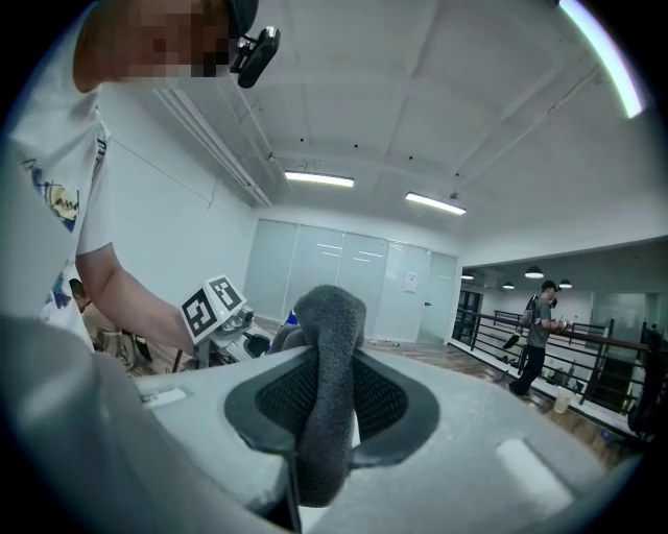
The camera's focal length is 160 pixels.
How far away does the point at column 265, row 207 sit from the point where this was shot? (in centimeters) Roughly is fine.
363 cm.
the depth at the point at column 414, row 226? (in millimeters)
3622 mm.
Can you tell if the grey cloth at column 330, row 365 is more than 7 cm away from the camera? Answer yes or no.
Yes.
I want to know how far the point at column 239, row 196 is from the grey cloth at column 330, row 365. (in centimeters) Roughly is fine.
399 cm.
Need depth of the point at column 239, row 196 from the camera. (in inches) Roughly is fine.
119 in.
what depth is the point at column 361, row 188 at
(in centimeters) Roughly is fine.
362 cm.
